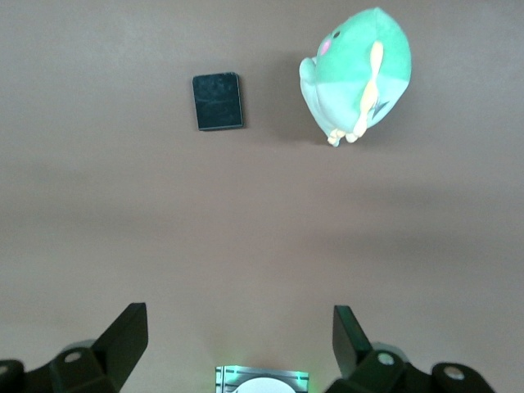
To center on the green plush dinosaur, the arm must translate right.
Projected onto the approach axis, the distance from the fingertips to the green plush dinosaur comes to 6.9in.
